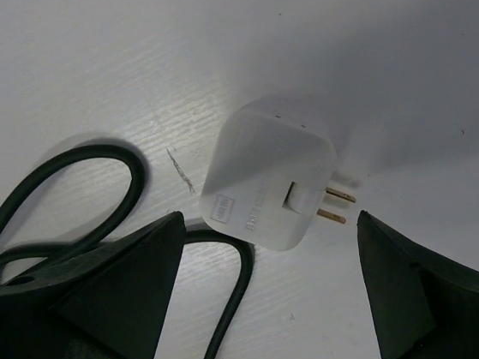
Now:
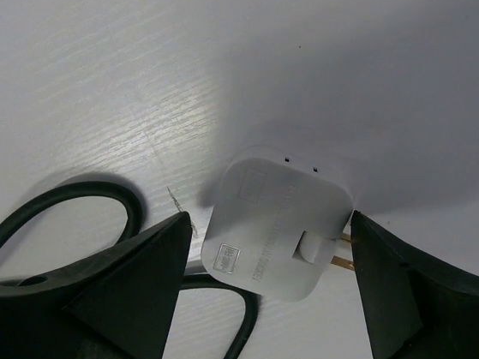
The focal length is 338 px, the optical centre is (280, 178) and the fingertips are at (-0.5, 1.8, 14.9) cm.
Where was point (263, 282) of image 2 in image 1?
[256, 231]
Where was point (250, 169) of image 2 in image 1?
[243, 124]
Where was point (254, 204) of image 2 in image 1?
[247, 156]
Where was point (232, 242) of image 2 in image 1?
[227, 193]
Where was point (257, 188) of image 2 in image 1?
[249, 142]
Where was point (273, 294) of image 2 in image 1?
[266, 243]
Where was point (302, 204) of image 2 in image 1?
[290, 156]
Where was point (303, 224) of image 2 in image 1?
[292, 175]
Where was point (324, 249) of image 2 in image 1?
[310, 200]
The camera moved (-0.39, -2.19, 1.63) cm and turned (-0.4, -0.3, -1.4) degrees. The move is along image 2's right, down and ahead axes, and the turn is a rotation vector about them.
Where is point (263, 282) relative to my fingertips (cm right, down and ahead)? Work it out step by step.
Match in image 1: (256, 231)
Lens distortion: small
With the camera's turn undone = (256, 231) rotated by (0.4, 0.3, 1.4) degrees = (257, 228)
Shift in y = 228 − 282 = -54 px
Pixels from centre = 228 − 178 = 50 px
Depth = (focal length × move down − pixels from centre × move ahead) ÷ shift = (338 × (-2.19) − 50 × 1.63) ÷ (-54) = (-740.22 − 81.5) ÷ (-54) = -821.72 ÷ (-54) = 15.2 cm
Right of the camera = (x − centre x) × depth ÷ focal length = (263 − 280) × 15.2 ÷ 338 = -0.8 cm
Down from the camera = (y − centre y) × depth ÷ focal length = (282 − 178) × 15.2 ÷ 338 = 4.7 cm
Offset = (right, down, depth) − fingertips = (-0.8, 4.7, 15.2) − (-0.5, 1.8, 14.9) = (-0.3, 2.9, 0.3) cm
Between the fingers? no
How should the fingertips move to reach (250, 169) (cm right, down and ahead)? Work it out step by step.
Match in image 1: (243, 124)
Lens distortion: small
With the camera's turn undone = (243, 124) rotated by (0.4, 0.3, 1.4) degrees = (246, 121)
Shift in y = 121 − 169 = -48 px
Pixels from centre = 121 − 178 = -57 px
Depth = (focal length × move down − pixels from centre × move ahead) ÷ shift = (338 × (-2.19) − (-57) × 1.63) ÷ (-48) = (-740.22 − (-92.91)) ÷ (-48) = -647.31 ÷ (-48) = 13.5 cm
Right of the camera = (x − centre x) × depth ÷ focal length = (250 − 280) × 13.5 ÷ 338 = -1.2 cm
Down from the camera = (y − centre y) × depth ÷ focal length = (169 − 178) × 13.5 ÷ 338 = -0.4 cm
Offset = (right, down, depth) − fingertips = (-1.2, -0.4, 13.5) − (-0.5, 1.8, 14.9) = (-0.7, -2.2, -1.4) cm
Between the fingers? no
